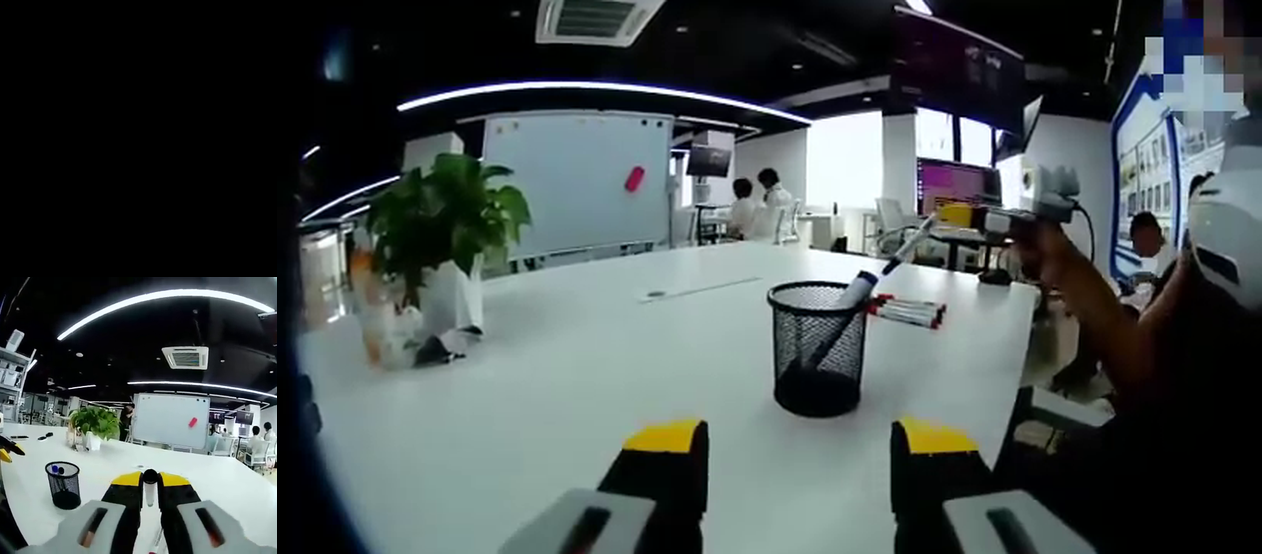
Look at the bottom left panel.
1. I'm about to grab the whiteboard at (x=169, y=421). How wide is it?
Approx. 62.0 centimeters.
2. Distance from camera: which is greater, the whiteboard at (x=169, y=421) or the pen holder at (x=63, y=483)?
The whiteboard.
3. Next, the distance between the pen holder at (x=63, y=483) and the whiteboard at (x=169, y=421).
Approx. 132.8 centimeters.
